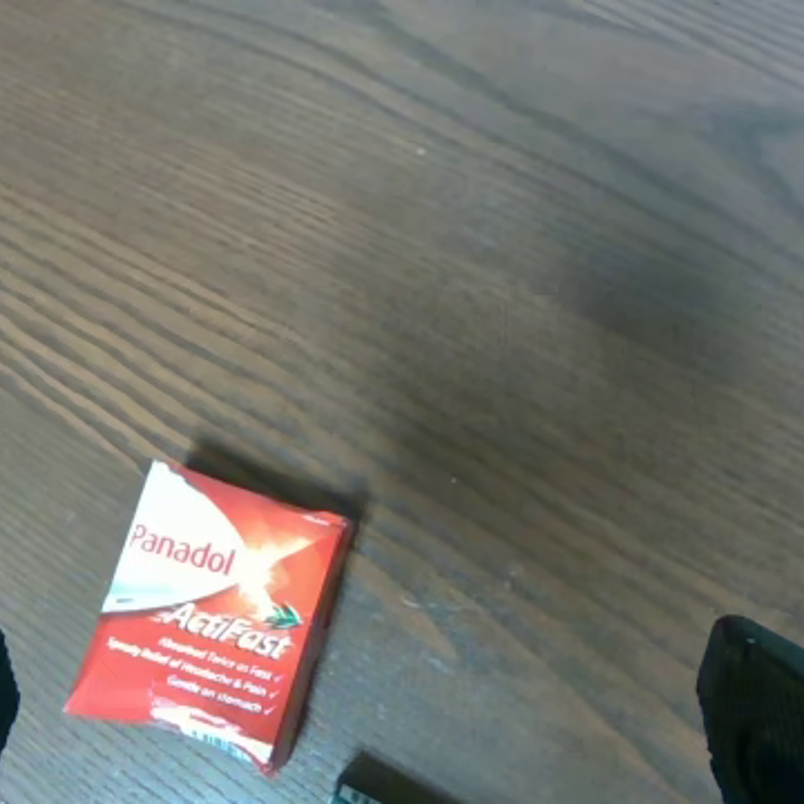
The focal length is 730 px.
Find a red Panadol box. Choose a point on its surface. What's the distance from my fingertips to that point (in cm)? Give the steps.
Where the fingertips would meet: pixel (331, 660), depth ≈ 9.5 cm
Red Panadol box: pixel (202, 655), depth ≈ 22.7 cm
Ahead = object depth - fingertip depth = 22.7 - 9.5 = 13.2 cm
Right of the fingertips ≈ -4.2 cm
Down from the fingertips ≈ 4.5 cm
Total distance = √(ahead² + right² + down²) = √(13.2² + (-4.2)² + 4.5²) = 14.6 cm
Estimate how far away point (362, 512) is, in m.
0.273
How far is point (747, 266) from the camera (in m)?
0.294
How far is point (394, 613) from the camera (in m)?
0.261
